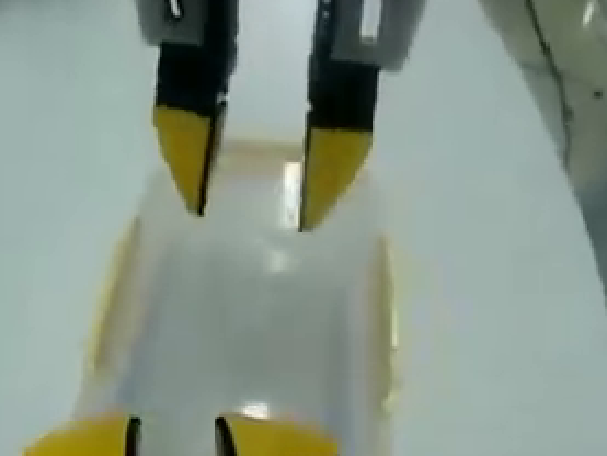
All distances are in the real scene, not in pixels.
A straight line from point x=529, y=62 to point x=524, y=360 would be 213 cm long.
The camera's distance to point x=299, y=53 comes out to 40 cm.
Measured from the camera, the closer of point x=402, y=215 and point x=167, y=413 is point x=167, y=413.
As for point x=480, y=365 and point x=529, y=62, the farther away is point x=529, y=62.
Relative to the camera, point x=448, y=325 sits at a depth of 26 cm.
